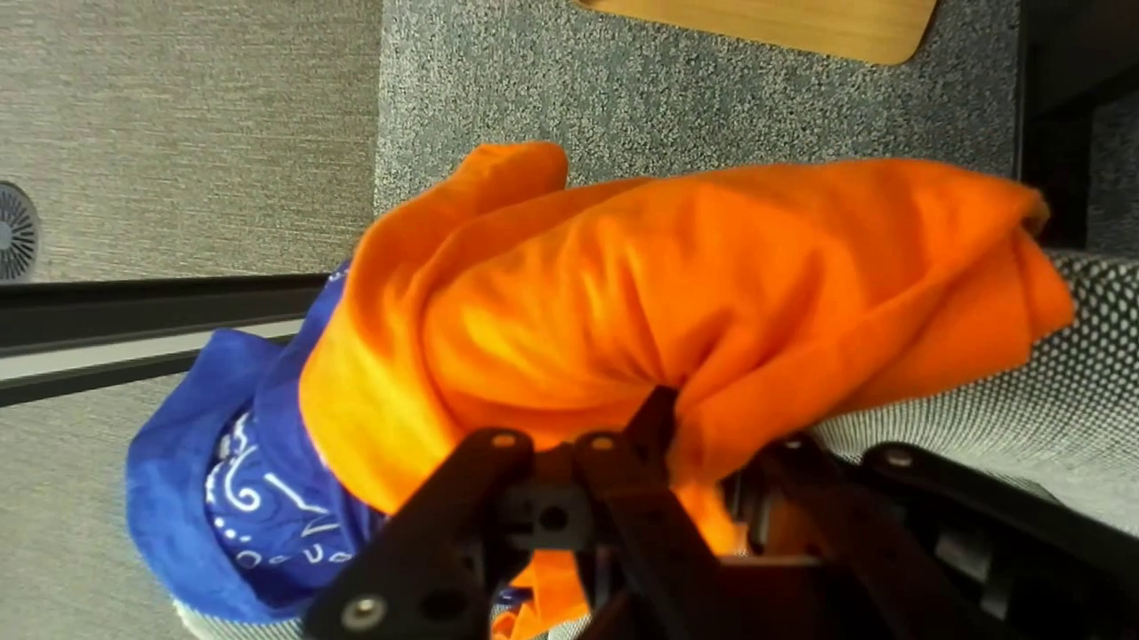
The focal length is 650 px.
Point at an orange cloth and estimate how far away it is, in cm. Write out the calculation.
Pixel: (756, 257)
Edge pixels: (325, 332), (1016, 365)
Size in pixels = √((1016 − 325)² + (365 − 332)²) = 692 px
Real size ≈ 15.5 cm
Depth = focal length × real size / size in pixels = 650 × 15.5 / 692 = 14.6 cm
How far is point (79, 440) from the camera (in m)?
1.364
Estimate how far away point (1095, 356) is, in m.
0.136
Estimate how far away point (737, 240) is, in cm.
13.8
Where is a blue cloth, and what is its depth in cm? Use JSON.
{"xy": [267, 499], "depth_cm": 18.3}
